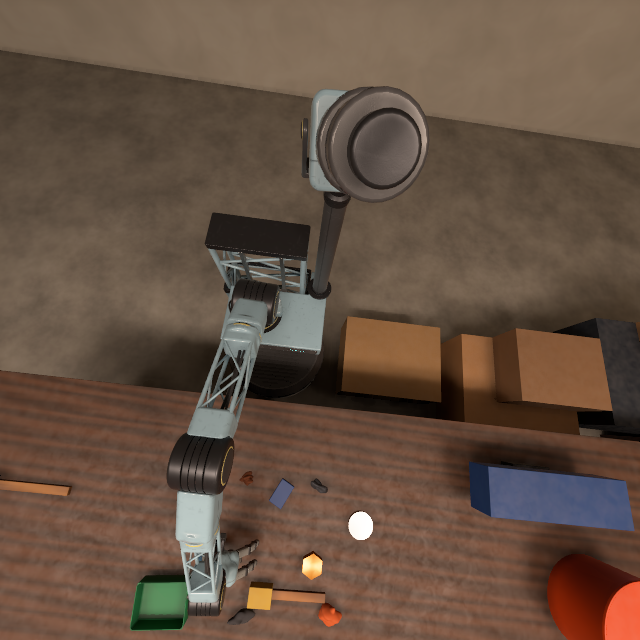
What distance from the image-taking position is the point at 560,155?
2980 mm

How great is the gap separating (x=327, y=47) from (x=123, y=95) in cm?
186.8

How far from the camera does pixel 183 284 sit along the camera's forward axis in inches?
90.56

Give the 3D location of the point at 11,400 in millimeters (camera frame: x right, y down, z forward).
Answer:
(-1222, 319, 1221)

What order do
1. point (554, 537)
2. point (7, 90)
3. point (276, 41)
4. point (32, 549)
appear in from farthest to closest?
point (7, 90)
point (276, 41)
point (554, 537)
point (32, 549)

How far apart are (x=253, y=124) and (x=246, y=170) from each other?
518mm

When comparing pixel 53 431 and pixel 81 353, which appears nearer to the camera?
pixel 53 431

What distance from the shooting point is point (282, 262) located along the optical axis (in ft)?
3.076

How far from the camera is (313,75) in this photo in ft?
9.044

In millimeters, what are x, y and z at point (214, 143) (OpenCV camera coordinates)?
(-927, -1550, 2706)

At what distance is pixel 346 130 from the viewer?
30.0 centimetres

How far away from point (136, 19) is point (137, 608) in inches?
149.60

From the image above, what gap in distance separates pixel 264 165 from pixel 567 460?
282.8 centimetres

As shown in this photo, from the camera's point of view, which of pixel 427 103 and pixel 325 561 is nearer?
pixel 325 561

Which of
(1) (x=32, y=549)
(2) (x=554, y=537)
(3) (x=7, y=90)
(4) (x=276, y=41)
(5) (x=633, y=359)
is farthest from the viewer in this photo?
(3) (x=7, y=90)

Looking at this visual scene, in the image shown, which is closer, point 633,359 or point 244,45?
point 633,359

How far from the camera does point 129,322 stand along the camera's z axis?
2186 mm

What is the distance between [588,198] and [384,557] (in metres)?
3.453

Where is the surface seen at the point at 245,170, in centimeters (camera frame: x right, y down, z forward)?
(-64.0, -128.4, 264.7)

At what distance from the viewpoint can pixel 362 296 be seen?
7.817 feet

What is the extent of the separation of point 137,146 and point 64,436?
2.477 metres

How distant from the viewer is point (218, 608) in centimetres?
79.5

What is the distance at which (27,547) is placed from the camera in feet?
3.564
